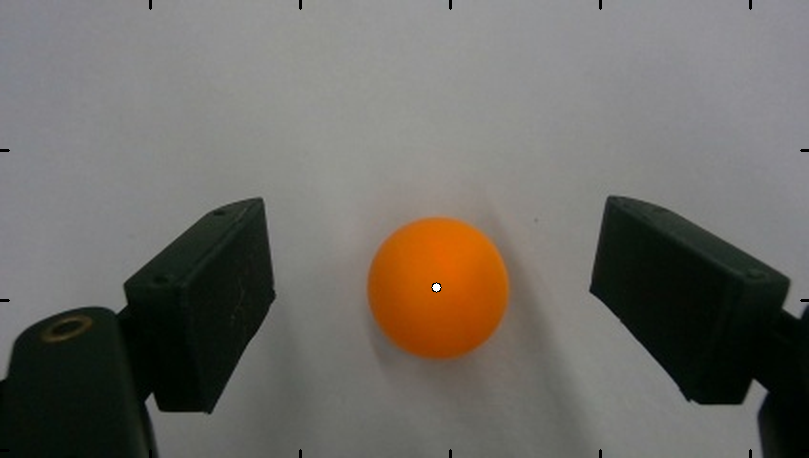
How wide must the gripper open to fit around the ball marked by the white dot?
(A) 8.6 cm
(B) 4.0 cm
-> B
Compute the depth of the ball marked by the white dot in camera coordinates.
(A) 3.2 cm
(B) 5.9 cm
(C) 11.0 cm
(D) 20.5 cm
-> C
